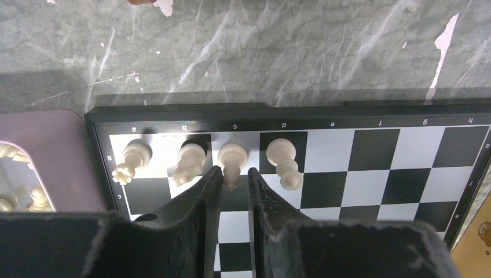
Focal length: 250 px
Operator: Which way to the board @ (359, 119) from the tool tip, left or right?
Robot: right
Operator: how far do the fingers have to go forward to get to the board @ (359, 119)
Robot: 3.3 centimeters
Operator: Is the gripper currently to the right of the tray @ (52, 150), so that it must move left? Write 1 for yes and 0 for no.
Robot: 1
